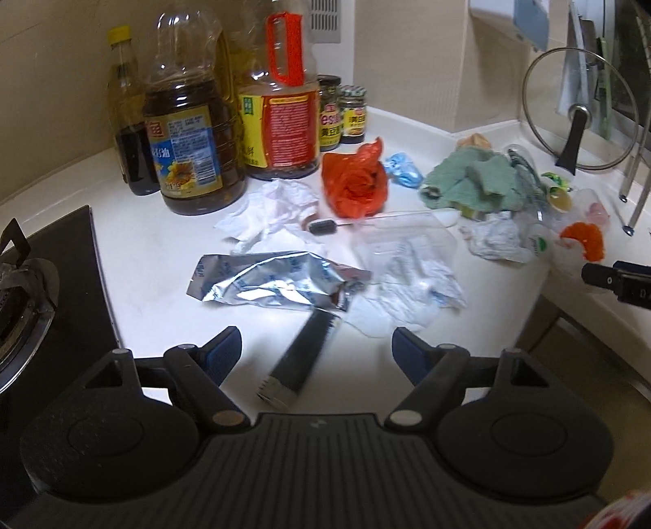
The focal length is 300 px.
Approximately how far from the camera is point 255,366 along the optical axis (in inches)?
7.82

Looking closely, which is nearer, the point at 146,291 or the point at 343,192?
the point at 146,291

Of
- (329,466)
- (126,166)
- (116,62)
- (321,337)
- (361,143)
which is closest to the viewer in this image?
(329,466)

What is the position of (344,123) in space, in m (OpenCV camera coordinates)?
(0.047, -0.234, 0.491)

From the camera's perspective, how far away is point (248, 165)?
397 millimetres

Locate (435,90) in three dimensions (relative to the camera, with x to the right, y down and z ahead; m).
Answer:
(0.187, -0.267, 0.405)

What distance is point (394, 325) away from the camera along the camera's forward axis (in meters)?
0.214

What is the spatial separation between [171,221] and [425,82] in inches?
16.98

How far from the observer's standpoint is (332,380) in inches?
7.50

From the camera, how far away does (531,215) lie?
11.77 inches

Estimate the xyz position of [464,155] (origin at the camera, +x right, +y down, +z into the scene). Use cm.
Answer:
(18.3, -12.8, 33.3)

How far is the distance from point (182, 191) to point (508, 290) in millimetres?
357

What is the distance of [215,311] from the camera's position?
0.771ft

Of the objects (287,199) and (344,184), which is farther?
(344,184)

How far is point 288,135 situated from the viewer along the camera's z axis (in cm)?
35.6

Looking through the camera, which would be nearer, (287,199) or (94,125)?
(287,199)

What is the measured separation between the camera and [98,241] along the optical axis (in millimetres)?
307

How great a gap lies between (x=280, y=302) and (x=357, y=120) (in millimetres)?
388

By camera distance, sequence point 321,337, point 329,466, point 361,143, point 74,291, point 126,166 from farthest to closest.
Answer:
point 361,143
point 126,166
point 74,291
point 321,337
point 329,466

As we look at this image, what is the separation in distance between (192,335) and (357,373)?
127 millimetres

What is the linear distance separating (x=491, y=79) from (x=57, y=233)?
2.495 ft

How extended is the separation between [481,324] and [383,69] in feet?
1.499

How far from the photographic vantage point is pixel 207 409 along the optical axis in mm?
62
